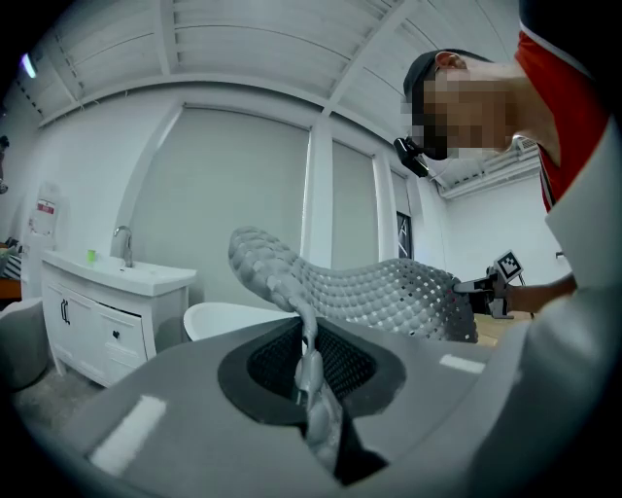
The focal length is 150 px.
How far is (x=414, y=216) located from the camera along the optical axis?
201.8cm

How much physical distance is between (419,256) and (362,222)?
100.9 centimetres

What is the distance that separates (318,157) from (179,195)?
1173 mm

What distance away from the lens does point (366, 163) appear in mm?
1514

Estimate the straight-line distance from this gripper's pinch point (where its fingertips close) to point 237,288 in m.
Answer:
1.125

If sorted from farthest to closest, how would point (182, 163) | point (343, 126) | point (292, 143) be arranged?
point (343, 126), point (292, 143), point (182, 163)

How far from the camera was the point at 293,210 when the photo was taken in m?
1.231

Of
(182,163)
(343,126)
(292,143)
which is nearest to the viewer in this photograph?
(182,163)

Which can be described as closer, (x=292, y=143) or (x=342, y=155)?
(x=292, y=143)

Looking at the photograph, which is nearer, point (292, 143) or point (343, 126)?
point (292, 143)

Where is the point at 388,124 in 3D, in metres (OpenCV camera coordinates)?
(1.054, -1.630, 1.466)

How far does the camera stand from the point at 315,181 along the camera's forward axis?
1146mm

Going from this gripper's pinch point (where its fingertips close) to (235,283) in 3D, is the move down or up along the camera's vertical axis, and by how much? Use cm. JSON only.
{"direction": "down", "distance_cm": 22.6}

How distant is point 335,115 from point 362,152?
0.540 metres

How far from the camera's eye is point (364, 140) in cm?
149.5

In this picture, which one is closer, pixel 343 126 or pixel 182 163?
pixel 182 163

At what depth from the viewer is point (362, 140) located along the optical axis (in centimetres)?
148.3

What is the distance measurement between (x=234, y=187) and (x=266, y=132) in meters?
0.593

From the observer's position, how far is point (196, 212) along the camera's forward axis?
942 mm

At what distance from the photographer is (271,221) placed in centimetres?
116.8

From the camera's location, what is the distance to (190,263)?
0.922 metres

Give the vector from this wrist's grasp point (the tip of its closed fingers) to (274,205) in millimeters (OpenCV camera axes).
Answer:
(-291, -401, 1061)

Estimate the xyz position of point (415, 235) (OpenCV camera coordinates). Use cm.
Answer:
(167.6, -18.5, 200.8)

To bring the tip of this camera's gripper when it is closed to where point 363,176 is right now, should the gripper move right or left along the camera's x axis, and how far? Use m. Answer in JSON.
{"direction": "right", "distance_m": 0.613}

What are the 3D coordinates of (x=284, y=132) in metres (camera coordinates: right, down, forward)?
(-0.227, -1.067, 1.149)

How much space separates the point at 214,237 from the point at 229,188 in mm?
406

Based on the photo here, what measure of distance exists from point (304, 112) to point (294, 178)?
0.796 metres
